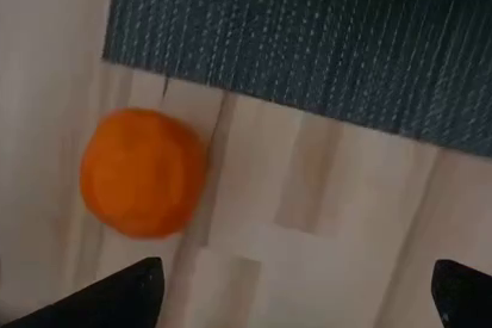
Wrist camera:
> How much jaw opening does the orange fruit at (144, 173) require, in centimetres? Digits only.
6.5
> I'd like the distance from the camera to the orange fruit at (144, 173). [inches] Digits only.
7.8
